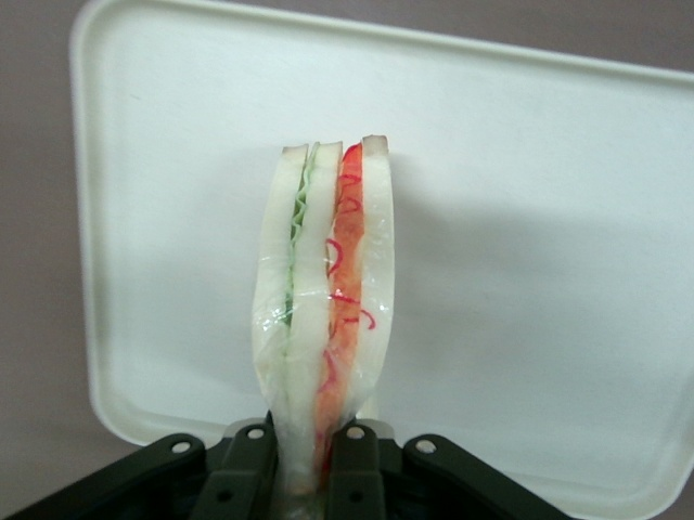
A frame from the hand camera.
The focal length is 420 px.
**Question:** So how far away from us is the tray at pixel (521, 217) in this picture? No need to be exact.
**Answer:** Roughly 9 inches

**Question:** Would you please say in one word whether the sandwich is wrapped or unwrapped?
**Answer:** Wrapped

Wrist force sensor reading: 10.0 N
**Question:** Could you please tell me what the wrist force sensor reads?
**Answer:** The wrist force sensor reads 10.0 N.

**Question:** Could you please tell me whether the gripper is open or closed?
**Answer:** Closed, gripping an item.

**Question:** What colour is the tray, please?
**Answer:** The tray is white.

